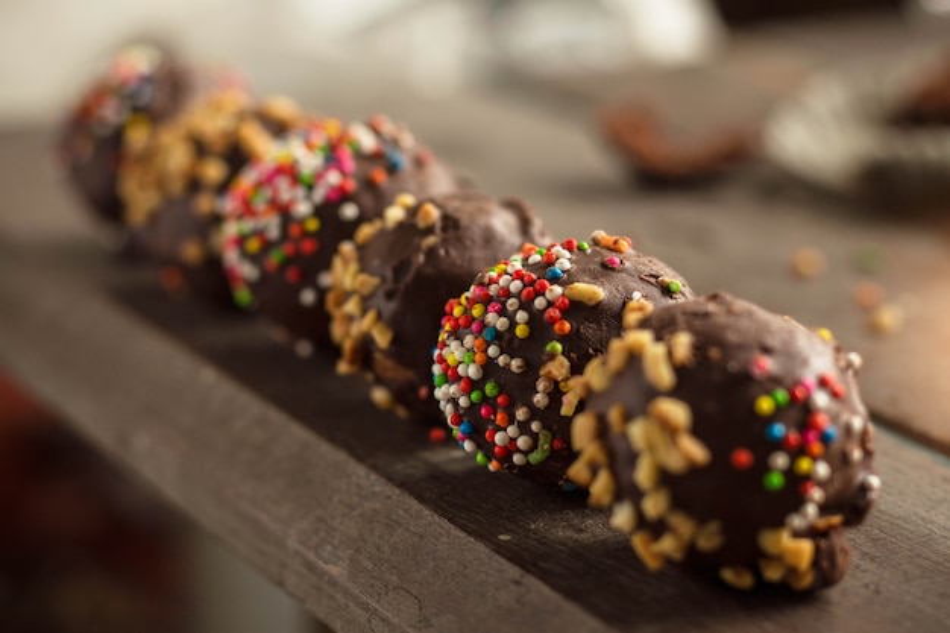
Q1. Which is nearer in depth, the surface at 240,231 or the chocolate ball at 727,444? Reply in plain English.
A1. Should be the chocolate ball at 727,444.

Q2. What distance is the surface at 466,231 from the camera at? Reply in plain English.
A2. Maybe 0.266 meters.

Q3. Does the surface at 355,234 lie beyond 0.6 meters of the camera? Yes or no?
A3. No.

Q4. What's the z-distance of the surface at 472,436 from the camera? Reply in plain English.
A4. Estimated at 0.251 meters.

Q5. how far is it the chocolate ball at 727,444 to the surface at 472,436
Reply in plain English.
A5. Estimated: 0.043 meters.

